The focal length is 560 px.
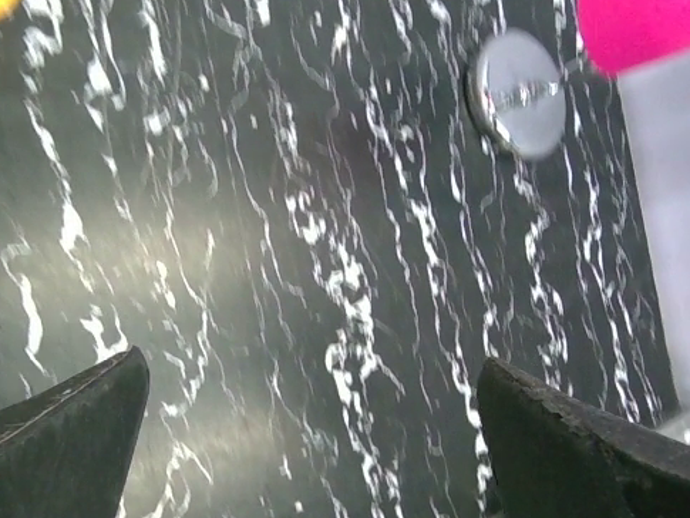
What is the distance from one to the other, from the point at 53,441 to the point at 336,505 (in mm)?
409

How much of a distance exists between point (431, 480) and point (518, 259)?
10.10 inches

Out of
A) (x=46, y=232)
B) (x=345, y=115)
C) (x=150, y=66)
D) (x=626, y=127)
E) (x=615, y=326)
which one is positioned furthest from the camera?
(x=626, y=127)

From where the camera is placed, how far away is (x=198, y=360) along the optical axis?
409mm

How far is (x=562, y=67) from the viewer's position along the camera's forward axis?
28.10 inches

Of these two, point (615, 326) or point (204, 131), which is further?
point (615, 326)

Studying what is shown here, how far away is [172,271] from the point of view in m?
0.407

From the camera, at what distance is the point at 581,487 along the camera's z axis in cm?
8.9

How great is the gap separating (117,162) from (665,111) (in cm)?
71.5

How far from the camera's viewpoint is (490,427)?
0.137 m

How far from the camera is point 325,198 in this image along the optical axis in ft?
1.611

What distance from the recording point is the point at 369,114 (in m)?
0.531

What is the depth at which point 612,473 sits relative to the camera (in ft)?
0.266

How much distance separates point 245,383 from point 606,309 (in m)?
0.492

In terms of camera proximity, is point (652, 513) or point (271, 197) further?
point (271, 197)

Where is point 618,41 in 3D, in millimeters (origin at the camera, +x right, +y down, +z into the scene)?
(196, -156, 418)

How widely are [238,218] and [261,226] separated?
0.020m

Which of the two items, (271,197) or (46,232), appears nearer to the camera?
(46,232)

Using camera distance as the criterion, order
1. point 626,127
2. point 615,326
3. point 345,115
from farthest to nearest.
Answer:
point 626,127, point 615,326, point 345,115

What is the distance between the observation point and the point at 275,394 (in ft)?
1.443

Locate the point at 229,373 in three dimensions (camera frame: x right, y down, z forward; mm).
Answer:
(-89, 88, 421)

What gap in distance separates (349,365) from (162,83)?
273 millimetres

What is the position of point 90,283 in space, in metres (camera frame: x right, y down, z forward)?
(-0.175, 0.017, 0.373)
